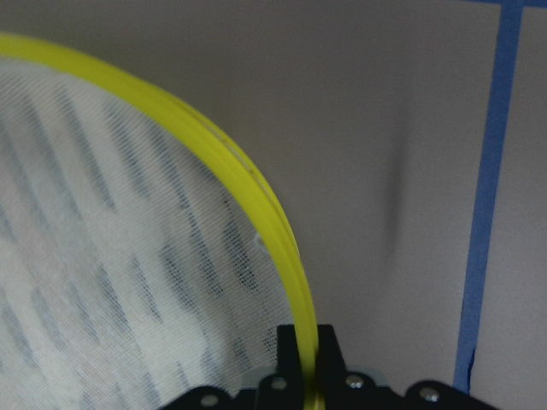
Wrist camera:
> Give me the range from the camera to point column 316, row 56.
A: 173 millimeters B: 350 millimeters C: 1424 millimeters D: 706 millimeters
A
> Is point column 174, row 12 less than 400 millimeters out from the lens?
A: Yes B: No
A
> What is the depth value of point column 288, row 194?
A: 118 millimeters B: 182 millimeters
B
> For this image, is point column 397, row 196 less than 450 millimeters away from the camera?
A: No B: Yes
B
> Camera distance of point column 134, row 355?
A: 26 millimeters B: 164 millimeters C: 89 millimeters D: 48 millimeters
B
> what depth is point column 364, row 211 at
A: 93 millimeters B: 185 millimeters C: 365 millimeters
B
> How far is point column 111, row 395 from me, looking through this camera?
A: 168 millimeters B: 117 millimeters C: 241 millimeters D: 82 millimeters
A
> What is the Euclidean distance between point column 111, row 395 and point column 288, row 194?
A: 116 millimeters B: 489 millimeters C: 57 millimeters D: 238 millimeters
A
